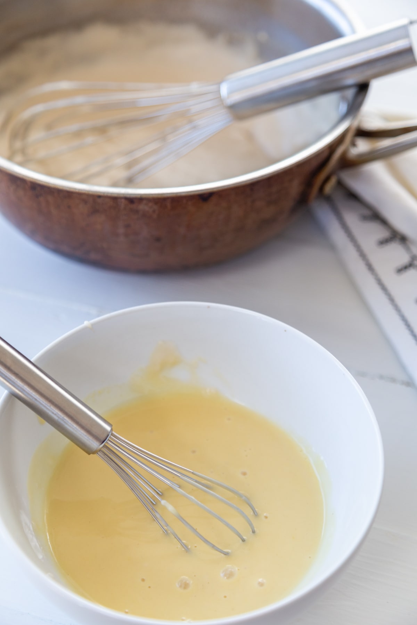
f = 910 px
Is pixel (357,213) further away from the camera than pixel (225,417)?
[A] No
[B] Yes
B
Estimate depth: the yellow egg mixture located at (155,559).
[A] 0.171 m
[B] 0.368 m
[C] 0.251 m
B
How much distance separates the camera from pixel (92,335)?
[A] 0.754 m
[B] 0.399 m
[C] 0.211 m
B
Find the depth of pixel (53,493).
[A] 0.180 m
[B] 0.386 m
B
